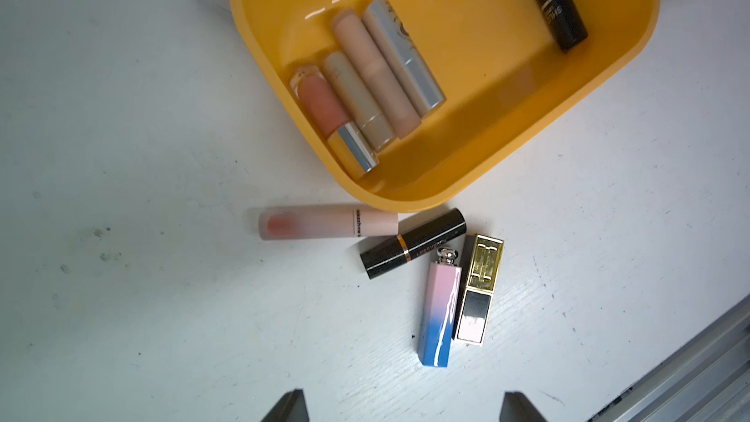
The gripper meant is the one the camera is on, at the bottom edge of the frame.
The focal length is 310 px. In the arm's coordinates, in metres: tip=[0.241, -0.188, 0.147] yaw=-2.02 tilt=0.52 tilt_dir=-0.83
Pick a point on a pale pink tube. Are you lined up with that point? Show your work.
Pale pink tube: at (328, 222)
Spot straight below the gripper: (377, 308)
Error right in the picture ≈ -0.034 m
Error up in the picture ≈ 0.059 m
Picture right, in the arm's axes = (cos(yaw), sin(yaw)) = (cos(-2.02), sin(-2.02)) = (-0.434, -0.901)
Picture up, in the arm's axes = (-sin(yaw), cos(yaw)) = (0.901, -0.434)
Move = error right × picture right + error up × picture up = -0.034 × (-0.434, -0.901) + 0.059 × (0.901, -0.434) = (0.068, 0.005) m
Target = tip + move = (0.241, -0.188) + (0.068, 0.005) = (0.309, -0.183) m
Distance to move = √(0.068² + 0.005²) = 0.068 m
Lined up (within 0.02 m)? 0.068 ≥ 0.02, so no
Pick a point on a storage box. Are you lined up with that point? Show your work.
Storage box: at (612, 64)
Spot straight below the gripper: (377, 308)
Error right in the picture ≈ 0.139 m
Error up in the picture ≈ 0.149 m
Picture right, in the arm's axes = (cos(yaw), sin(yaw)) = (cos(-2.02), sin(-2.02)) = (-0.434, -0.901)
Picture up, in the arm's axes = (-sin(yaw), cos(yaw)) = (0.901, -0.434)
Move = error right × picture right + error up × picture up = 0.139 × (-0.434, -0.901) + 0.149 × (0.901, -0.434) = (0.074, -0.190) m
Target = tip + move = (0.241, -0.188) + (0.074, -0.190) = (0.315, -0.378) m
Distance to move = √(0.074² + (-0.190)²) = 0.204 m
Lined up (within 0.02 m)? 0.204 ≥ 0.02, so no
